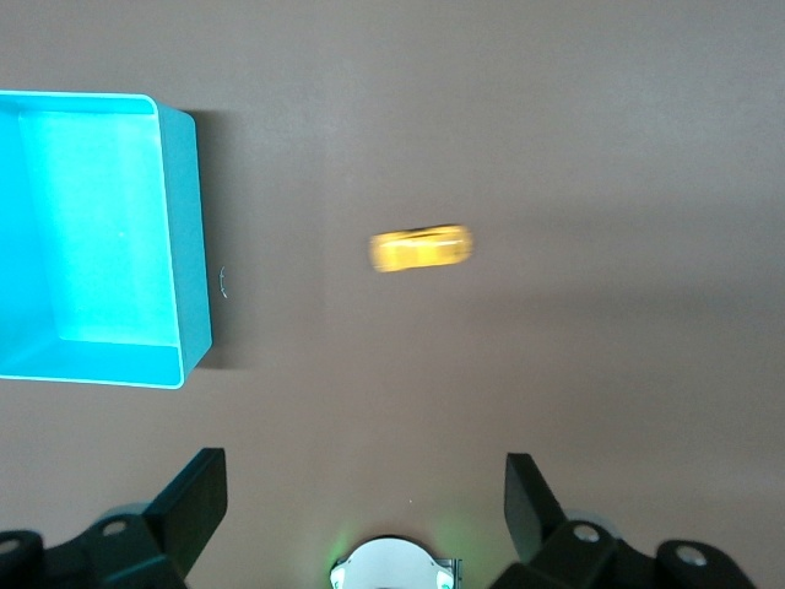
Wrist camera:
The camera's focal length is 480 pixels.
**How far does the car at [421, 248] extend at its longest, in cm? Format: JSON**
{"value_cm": 12.9}

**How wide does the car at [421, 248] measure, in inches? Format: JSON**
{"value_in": 1.9}

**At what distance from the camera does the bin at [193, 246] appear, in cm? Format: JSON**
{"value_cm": 58.6}

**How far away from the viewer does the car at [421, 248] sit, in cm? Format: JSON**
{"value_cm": 59.9}

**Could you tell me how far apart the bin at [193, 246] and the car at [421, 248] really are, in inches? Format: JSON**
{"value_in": 11.1}

